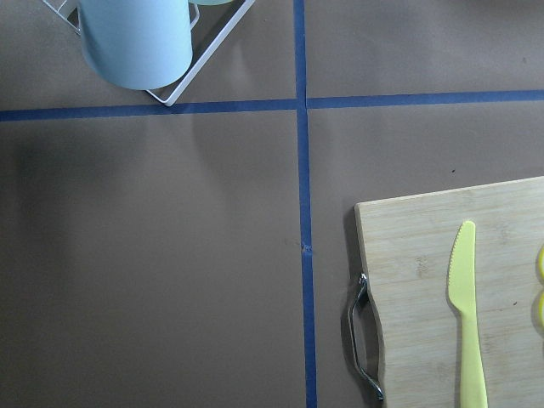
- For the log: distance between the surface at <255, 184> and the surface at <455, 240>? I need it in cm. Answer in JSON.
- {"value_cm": 18.5}
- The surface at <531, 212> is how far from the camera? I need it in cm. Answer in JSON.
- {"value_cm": 34.7}
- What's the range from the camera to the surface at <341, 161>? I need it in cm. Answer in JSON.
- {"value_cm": 36.3}
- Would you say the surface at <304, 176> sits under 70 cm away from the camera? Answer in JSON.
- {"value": true}
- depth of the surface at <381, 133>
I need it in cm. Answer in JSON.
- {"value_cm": 36.3}
